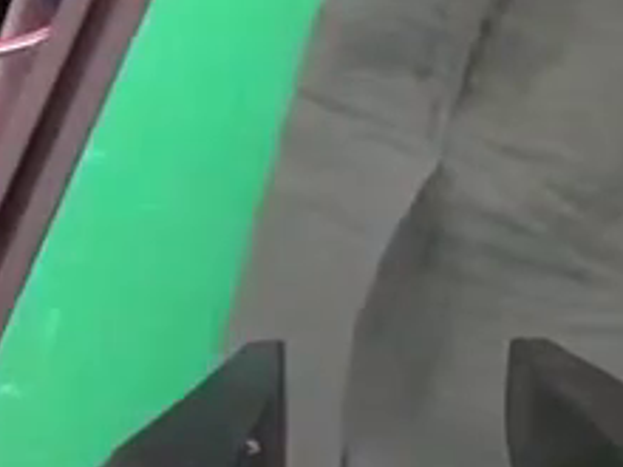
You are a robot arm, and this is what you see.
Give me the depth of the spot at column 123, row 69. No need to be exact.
222 millimetres
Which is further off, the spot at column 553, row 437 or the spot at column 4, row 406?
The spot at column 4, row 406
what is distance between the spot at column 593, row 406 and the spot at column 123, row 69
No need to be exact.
163 millimetres
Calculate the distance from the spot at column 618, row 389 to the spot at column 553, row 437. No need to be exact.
12 millimetres
